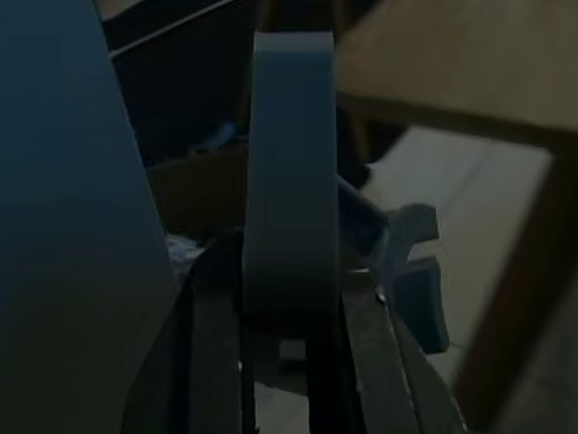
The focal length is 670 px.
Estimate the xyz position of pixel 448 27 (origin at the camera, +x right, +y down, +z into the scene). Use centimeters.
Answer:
(9.2, -11.0, 39.1)

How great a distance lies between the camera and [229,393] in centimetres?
7.3

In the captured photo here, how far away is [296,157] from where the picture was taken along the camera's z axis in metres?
0.083

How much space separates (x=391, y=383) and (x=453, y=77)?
0.979 ft

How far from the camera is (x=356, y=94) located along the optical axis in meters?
0.356

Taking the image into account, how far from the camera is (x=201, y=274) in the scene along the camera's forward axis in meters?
0.090

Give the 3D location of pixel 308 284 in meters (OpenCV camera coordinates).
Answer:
(0.002, 0.008, 0.079)

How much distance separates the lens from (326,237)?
80 mm

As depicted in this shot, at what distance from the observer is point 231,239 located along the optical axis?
0.326 feet

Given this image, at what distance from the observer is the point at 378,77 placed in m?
0.364

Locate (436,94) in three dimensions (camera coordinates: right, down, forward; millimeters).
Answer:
(74, -63, 343)

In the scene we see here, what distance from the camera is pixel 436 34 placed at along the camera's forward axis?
389 millimetres

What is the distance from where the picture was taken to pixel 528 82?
337mm
